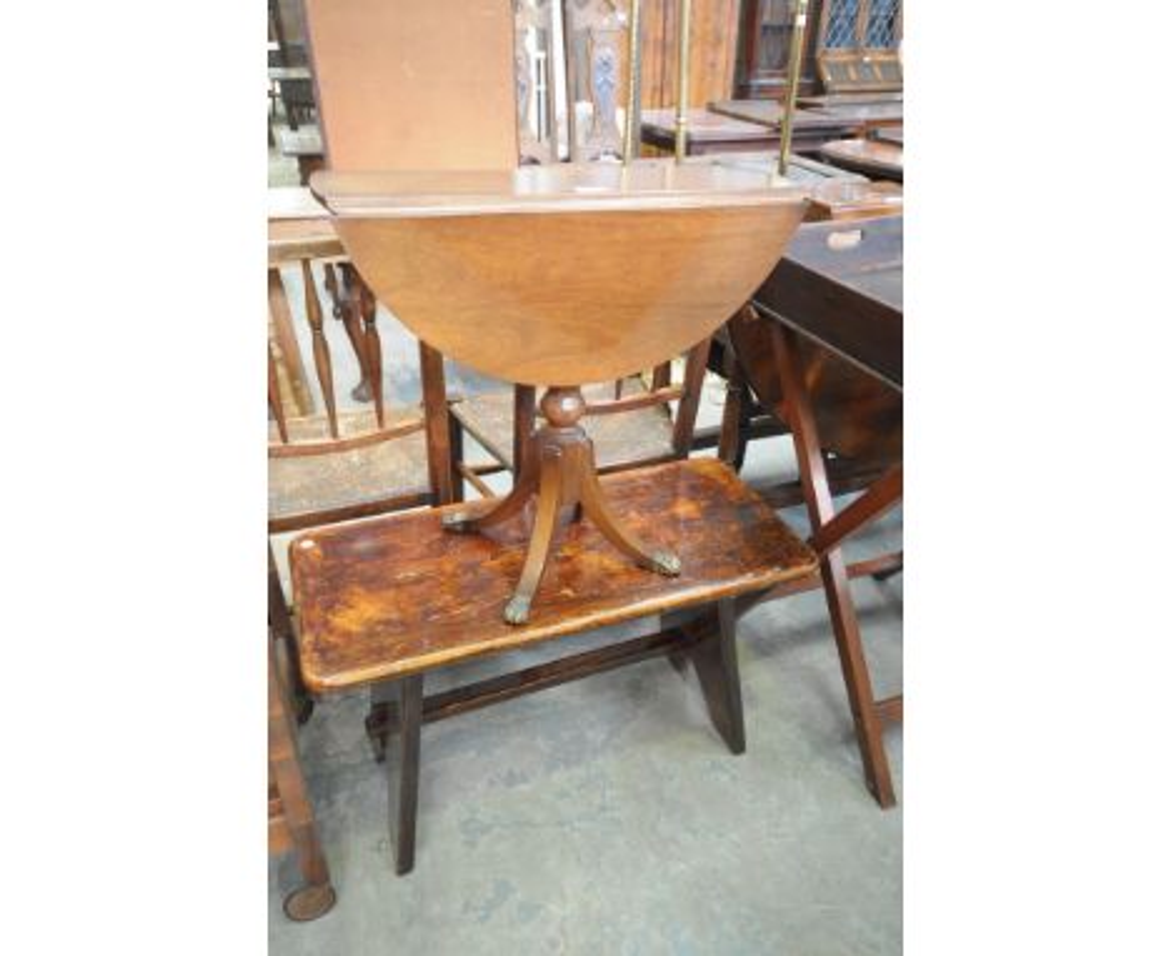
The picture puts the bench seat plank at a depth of 1.63 m.
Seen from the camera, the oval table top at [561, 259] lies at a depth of 1.28 m.
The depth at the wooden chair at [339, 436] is 1.90 m.
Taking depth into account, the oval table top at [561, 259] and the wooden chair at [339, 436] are 0.77 m apart.
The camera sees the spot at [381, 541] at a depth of 1.68 m.
